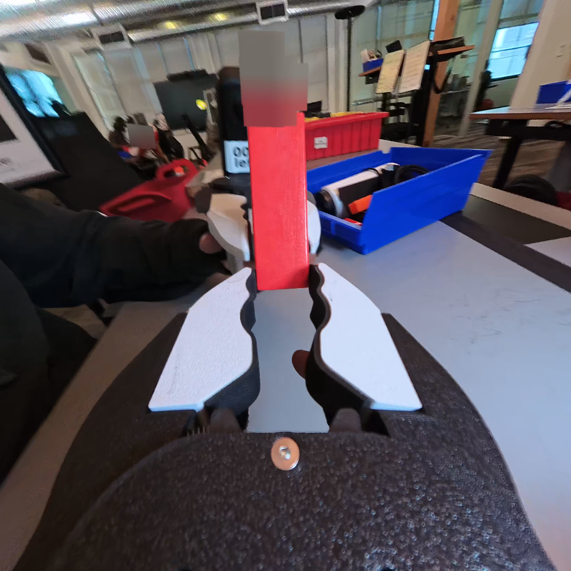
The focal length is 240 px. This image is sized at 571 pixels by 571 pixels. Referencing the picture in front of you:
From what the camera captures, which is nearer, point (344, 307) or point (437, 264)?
point (344, 307)

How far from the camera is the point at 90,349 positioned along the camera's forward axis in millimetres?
307

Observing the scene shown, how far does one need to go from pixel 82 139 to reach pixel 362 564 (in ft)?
4.362

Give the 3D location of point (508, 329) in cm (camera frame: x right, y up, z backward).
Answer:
(22.5, -4.4, -24.1)

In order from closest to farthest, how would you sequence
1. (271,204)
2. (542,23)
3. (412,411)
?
(412,411) → (271,204) → (542,23)

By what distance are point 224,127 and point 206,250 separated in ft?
0.366

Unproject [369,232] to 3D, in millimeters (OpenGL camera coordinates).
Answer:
(126, 79, -357)

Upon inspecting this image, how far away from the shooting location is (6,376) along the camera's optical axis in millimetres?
215

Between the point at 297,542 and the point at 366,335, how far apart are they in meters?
0.057

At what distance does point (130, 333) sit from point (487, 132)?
8.020 feet

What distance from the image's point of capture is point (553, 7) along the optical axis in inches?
118.71

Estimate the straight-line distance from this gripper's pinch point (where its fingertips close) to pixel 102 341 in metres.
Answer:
0.293

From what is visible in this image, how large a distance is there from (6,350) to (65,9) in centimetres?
631.4

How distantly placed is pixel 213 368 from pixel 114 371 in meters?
0.264

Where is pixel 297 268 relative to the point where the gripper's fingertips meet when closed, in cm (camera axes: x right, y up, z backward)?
(0.7, 0.0, 1.4)

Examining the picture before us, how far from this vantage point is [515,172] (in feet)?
8.906

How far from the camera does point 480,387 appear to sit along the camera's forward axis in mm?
199

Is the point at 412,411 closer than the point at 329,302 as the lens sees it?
Yes

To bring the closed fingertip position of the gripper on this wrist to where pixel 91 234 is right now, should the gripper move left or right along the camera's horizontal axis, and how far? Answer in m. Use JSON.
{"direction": "left", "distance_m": 0.267}

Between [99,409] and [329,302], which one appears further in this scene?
[329,302]

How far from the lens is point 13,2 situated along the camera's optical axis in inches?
132.41

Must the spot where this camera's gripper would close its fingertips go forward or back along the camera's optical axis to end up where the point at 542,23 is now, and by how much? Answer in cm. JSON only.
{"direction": "forward", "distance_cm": 300.8}

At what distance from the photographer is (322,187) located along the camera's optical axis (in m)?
0.472

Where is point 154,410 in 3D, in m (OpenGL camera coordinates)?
(-0.034, -0.032, -0.061)

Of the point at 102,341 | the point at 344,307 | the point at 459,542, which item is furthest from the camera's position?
the point at 102,341

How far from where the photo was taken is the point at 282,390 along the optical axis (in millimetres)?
220

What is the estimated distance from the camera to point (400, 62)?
2.298m
